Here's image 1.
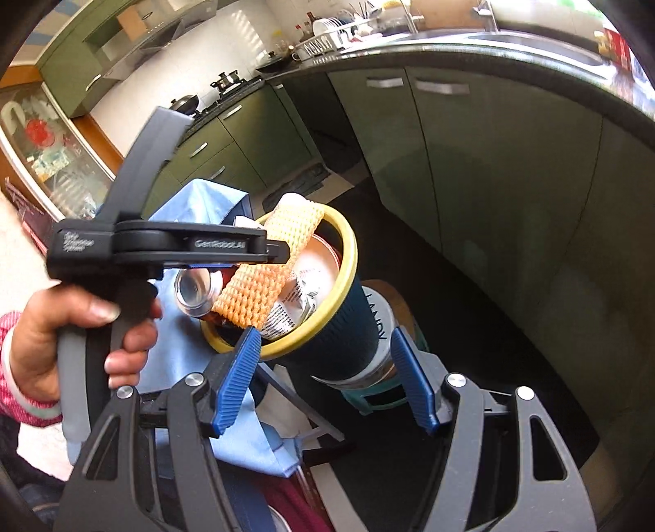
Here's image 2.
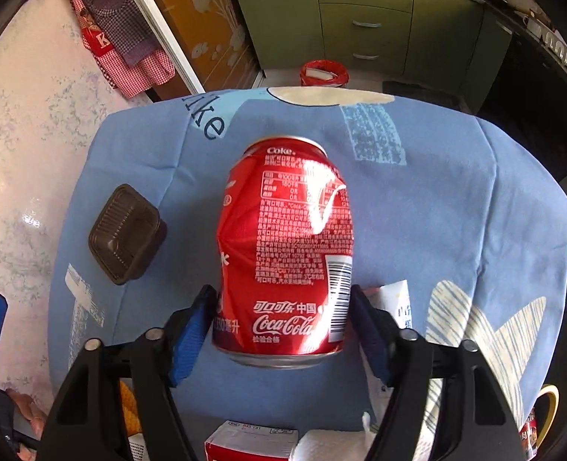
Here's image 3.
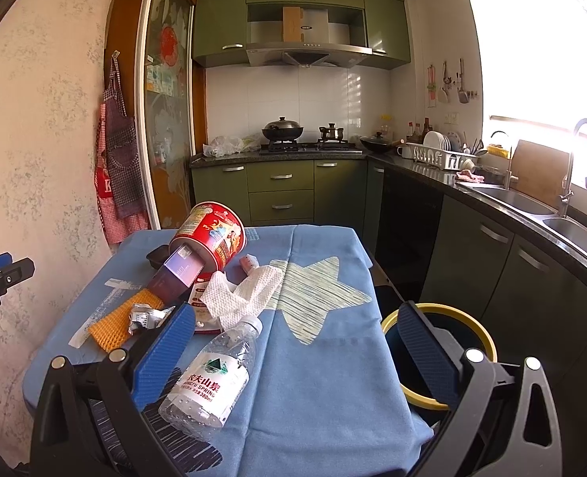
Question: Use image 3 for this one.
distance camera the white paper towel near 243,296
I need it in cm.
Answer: 35.0

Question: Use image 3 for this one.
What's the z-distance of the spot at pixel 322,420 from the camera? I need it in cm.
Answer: 20.8

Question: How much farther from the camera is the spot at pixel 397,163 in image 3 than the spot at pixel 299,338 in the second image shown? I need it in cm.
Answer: 119.8

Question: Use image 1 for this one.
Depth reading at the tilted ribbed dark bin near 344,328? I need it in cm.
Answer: 29.3

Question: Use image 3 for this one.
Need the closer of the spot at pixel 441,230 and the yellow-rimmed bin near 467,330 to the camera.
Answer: yellow-rimmed bin near 467,330

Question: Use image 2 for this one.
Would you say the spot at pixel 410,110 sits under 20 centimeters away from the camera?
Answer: Yes

